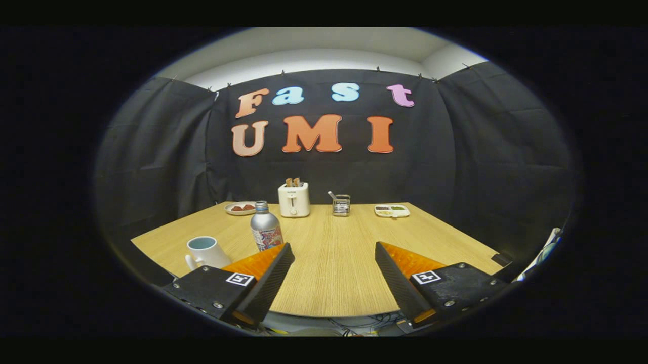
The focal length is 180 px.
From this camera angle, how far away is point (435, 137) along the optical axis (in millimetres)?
791

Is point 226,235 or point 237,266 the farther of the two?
point 226,235

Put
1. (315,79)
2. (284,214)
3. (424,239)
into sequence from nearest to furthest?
(424,239) < (284,214) < (315,79)

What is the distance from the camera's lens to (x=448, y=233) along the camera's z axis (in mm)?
389

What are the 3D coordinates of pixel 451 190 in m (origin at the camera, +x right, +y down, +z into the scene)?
(0.640, 0.014, 0.796)

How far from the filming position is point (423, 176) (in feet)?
2.781

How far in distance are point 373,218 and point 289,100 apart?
39.36 inches

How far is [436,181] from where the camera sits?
0.825 m

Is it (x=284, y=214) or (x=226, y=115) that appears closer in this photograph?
(x=284, y=214)

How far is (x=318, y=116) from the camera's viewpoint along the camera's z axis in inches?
34.51

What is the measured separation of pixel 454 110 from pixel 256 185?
1407mm

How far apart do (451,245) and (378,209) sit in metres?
0.402

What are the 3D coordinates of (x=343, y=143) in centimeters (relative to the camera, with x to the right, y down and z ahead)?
(3.6, -31.2, 89.3)

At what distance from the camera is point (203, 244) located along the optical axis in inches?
9.54

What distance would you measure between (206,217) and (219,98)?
1350mm

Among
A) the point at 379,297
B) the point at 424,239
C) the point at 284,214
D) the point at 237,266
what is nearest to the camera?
the point at 237,266

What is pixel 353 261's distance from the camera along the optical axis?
12.08 inches

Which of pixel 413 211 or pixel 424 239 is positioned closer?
pixel 424 239

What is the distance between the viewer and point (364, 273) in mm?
253

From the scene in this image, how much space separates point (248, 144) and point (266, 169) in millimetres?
263

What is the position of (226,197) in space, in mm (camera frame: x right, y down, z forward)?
(-828, 92, 1084)

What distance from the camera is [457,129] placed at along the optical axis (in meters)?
0.726

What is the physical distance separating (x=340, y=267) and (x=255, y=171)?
36.97 inches
